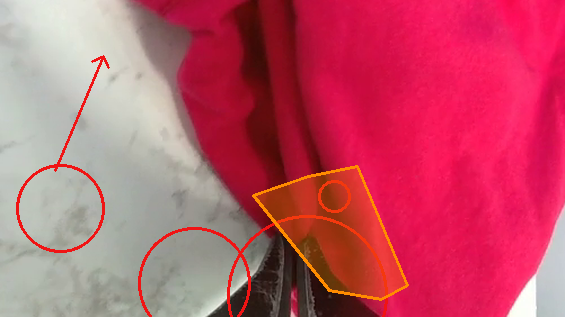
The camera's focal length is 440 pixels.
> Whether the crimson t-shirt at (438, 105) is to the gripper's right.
Yes
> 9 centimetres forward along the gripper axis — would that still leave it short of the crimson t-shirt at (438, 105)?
No
